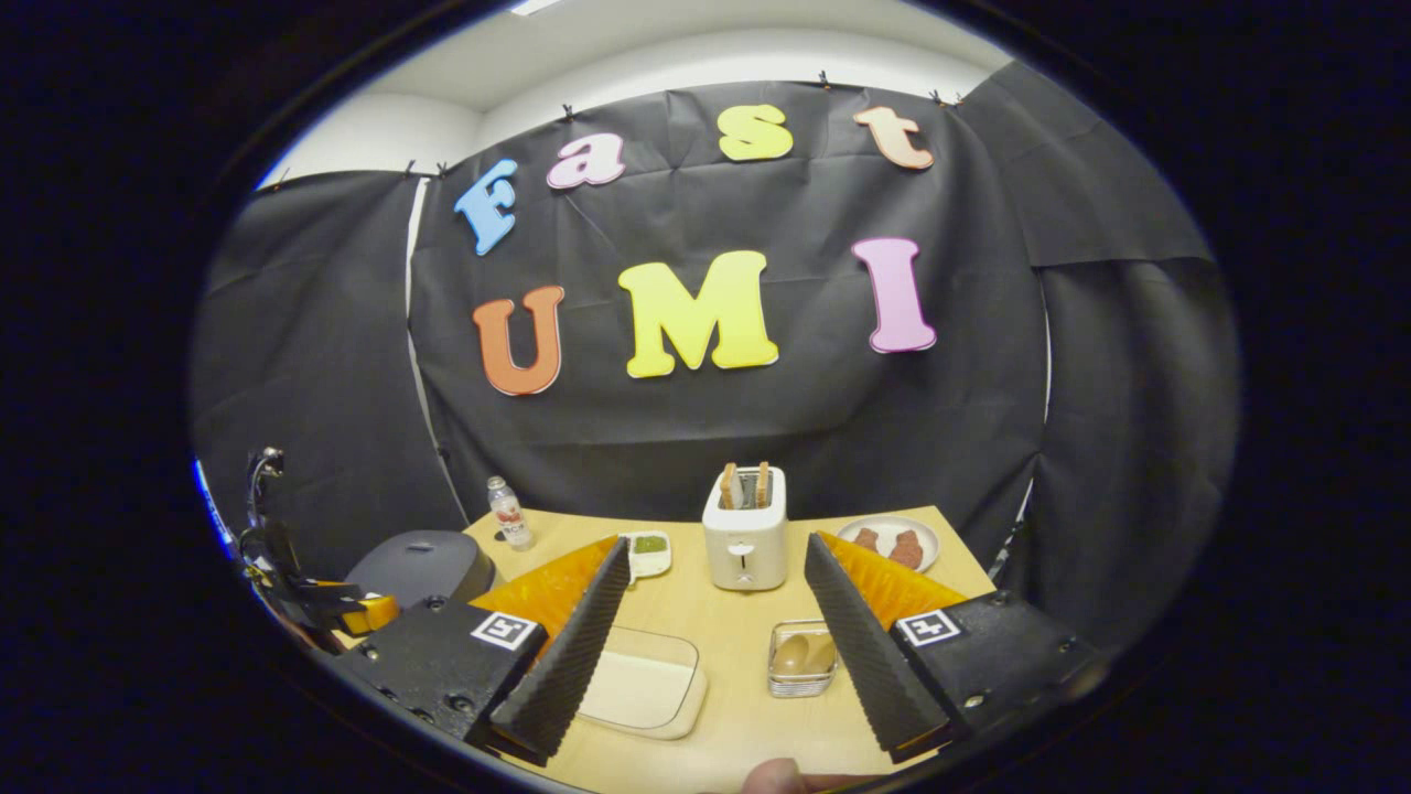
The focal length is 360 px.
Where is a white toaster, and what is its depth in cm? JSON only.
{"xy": [746, 558], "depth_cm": 47.6}
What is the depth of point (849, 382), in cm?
75.1
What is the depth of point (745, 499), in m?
0.574
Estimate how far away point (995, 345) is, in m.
0.670
